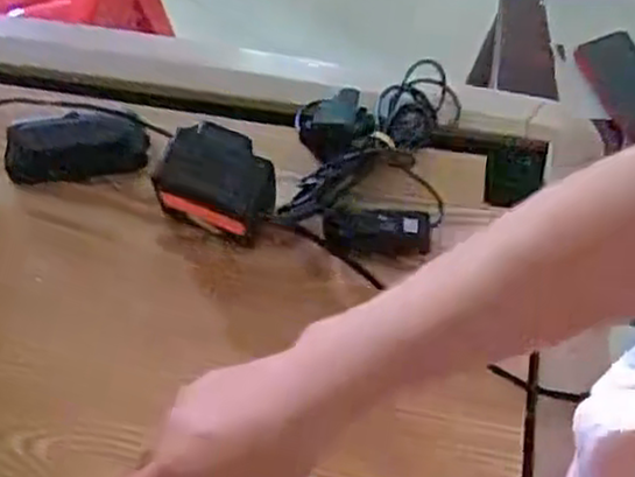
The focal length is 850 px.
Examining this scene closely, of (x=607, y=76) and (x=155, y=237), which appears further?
(x=607, y=76)

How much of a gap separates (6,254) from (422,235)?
0.312m

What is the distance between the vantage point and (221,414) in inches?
15.96

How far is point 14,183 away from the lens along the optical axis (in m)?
0.646

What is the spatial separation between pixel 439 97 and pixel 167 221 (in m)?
0.239

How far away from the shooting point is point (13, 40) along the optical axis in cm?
71.0

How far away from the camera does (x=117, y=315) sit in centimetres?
60.5

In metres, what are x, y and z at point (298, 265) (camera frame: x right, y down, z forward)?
(-0.013, 0.019, 0.604)

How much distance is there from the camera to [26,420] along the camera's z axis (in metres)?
0.575

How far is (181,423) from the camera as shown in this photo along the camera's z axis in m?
0.406

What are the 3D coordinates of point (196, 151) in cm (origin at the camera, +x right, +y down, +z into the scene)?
(-8.6, -6.2, 59.7)

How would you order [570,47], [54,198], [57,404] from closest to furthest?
[57,404]
[54,198]
[570,47]

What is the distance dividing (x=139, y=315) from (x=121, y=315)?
0.013 m

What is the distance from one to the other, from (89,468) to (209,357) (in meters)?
0.110

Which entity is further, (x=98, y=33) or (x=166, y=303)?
(x=98, y=33)

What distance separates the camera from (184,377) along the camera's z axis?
1.937ft

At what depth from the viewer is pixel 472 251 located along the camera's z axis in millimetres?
417

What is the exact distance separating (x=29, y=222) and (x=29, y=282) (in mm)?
48

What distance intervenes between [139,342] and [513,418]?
0.871 feet

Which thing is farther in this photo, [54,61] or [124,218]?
[54,61]

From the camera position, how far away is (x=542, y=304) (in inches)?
16.34

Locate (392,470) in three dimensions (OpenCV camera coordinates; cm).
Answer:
(4.9, 15.5, 56.8)

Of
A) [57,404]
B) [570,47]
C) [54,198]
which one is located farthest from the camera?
[570,47]
